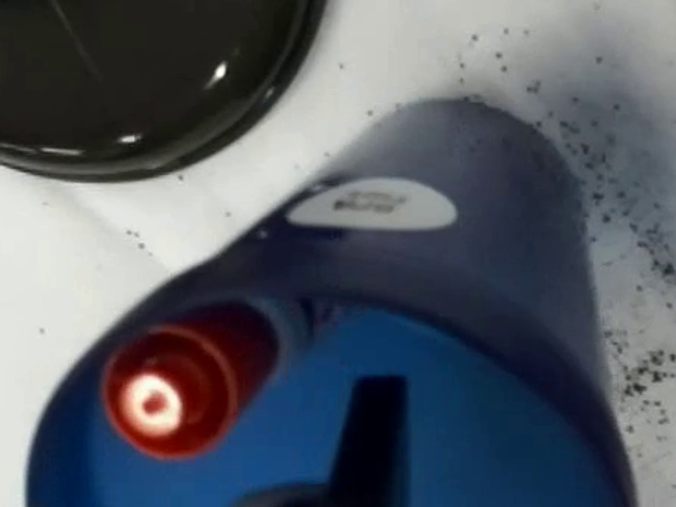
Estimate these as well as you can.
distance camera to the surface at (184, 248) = 27.0 cm
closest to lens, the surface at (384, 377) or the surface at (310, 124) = the surface at (384, 377)
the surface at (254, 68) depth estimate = 23.3 cm
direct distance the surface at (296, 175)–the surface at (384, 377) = 11.0 cm
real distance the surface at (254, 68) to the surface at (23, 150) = 5.6 cm
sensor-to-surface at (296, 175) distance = 25.4 cm
